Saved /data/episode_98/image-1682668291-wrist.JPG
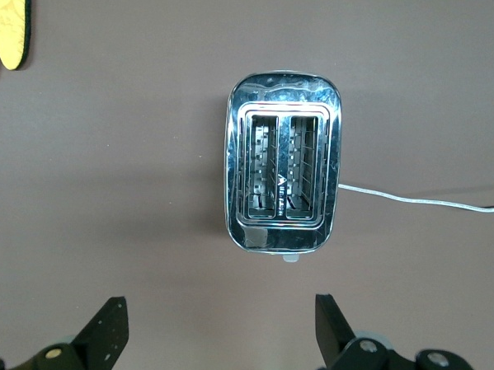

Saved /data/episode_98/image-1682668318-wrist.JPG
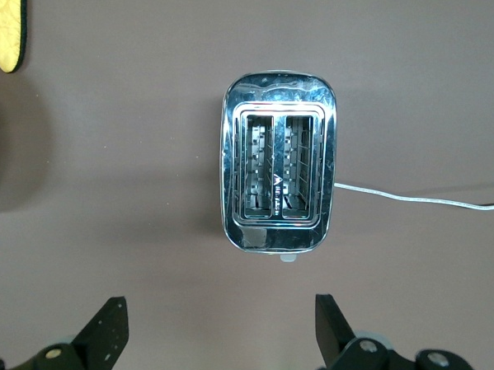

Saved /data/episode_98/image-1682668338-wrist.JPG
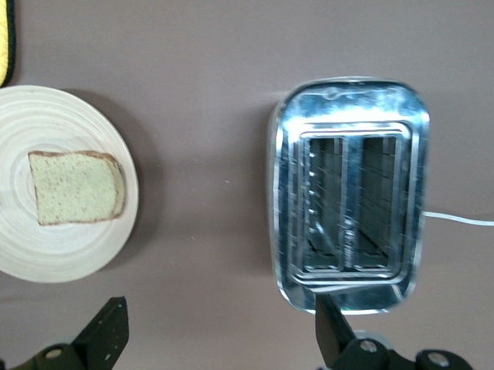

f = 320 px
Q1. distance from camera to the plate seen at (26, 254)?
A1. Around 517 millimetres.

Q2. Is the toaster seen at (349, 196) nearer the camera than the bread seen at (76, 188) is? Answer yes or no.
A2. Yes.

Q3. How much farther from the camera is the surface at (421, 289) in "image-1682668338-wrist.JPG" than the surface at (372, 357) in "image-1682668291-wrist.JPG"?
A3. 435 millimetres.

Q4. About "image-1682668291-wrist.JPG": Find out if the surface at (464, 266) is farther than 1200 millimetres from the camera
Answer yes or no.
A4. No.

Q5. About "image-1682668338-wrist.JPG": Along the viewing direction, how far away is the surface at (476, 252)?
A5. Around 520 millimetres.

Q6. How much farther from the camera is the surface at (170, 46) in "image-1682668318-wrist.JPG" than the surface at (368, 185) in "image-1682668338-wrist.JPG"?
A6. 205 millimetres.

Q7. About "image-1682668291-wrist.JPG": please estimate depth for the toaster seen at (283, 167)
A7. Around 431 millimetres.

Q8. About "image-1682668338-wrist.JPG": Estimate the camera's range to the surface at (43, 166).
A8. Around 477 millimetres.

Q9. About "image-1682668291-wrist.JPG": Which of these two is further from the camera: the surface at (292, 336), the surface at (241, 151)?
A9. The surface at (292, 336).

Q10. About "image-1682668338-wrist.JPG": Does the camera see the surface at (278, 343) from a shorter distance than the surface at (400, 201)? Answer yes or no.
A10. No.

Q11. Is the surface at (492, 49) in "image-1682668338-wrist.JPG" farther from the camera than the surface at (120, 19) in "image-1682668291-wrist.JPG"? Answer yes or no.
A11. No.

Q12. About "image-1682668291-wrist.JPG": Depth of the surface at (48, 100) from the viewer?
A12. Around 598 millimetres.

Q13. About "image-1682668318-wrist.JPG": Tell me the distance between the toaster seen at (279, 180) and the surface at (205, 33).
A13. Around 325 millimetres.

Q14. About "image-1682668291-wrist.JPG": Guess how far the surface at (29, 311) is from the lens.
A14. Around 673 millimetres.

